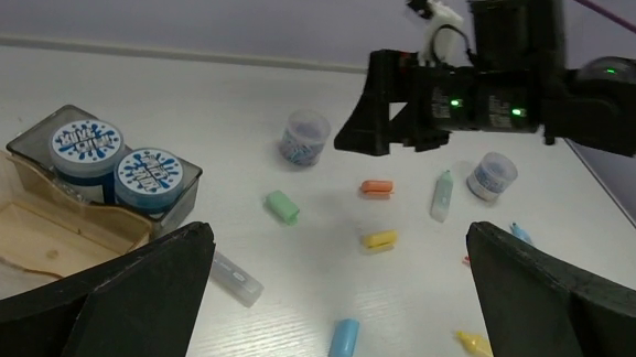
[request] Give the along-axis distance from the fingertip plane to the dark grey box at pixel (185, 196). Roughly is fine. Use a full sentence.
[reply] Projected onto the approach axis, the distance from the fingertips to the dark grey box at pixel (185, 196) comes to 0.18m.
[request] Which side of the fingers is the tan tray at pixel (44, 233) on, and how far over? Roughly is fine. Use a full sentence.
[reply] To be in line with the tan tray at pixel (44, 233), the fingertips should slide 0.30m left.
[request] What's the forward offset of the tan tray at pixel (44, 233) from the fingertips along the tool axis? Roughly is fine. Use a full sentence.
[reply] In the pointing direction, the distance still to close between the jaws and the tan tray at pixel (44, 233) is 0.14m.
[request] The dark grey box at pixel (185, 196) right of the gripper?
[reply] no
